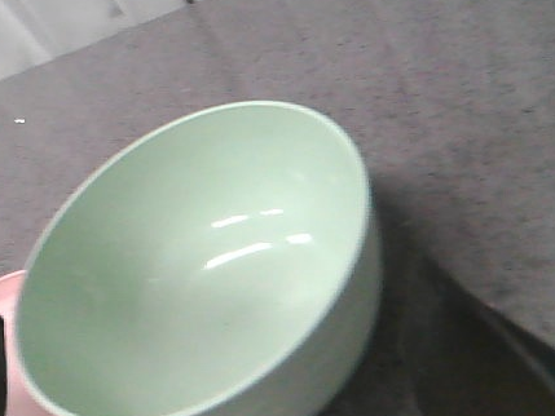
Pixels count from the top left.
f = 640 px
Input: tool tip to the bowl seen at (199, 296), distance please
Round it.
Output: about 29 cm
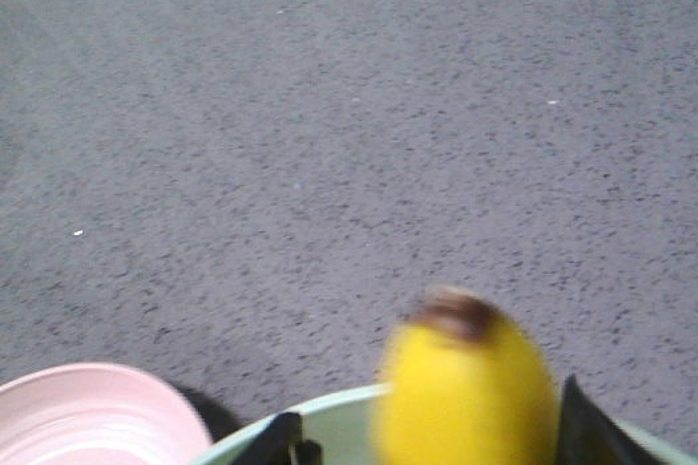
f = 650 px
Input: tool tip to the banana seen at (465, 427), distance please
Round it.
Output: about 1 cm
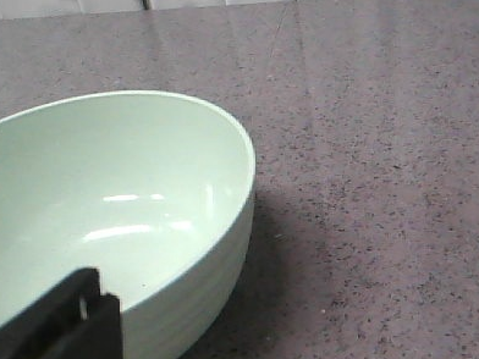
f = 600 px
Input: tool tip to the bowl seen at (128, 184), distance please
Round it.
Output: about 31 cm
